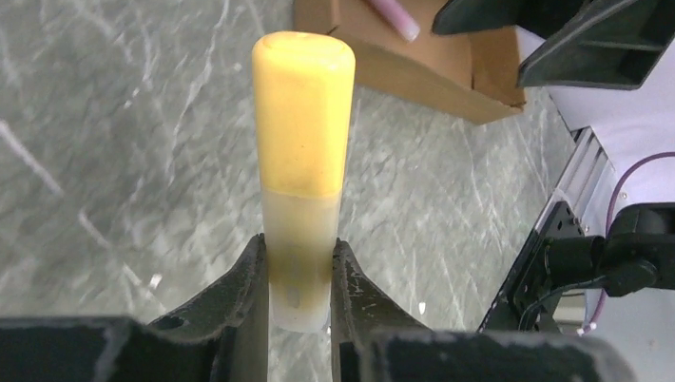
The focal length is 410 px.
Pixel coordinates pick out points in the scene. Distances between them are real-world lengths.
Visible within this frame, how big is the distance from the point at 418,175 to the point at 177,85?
24.8 centimetres

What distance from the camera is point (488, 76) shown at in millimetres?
508

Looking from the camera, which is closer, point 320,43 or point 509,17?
point 320,43

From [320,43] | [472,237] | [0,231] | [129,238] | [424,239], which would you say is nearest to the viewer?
[320,43]

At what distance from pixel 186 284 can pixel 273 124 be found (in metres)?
0.21

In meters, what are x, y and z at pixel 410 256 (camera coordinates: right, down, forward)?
(0.070, 0.063, 0.399)

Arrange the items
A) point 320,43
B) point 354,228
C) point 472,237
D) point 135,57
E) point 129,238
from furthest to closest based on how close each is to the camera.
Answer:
point 472,237, point 354,228, point 135,57, point 129,238, point 320,43

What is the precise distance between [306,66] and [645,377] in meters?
0.77

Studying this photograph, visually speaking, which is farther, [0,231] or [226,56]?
[226,56]

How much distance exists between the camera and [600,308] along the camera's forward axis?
577mm

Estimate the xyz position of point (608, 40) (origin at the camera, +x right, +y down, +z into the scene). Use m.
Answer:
(0.142, -0.079, 0.219)

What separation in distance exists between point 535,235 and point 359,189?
284 mm

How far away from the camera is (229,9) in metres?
0.34

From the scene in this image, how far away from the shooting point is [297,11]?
1.219ft

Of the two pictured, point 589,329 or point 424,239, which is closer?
point 424,239

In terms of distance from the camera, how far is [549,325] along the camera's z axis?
1.627ft

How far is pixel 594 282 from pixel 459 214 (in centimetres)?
16.7

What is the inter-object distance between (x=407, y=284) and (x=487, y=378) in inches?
14.52

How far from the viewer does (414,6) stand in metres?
0.49

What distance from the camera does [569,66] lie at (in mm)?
225

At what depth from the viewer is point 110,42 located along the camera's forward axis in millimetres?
279

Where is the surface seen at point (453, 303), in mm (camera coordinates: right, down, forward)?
(117, 115, 420)

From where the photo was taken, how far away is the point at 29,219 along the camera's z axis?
23.1 cm
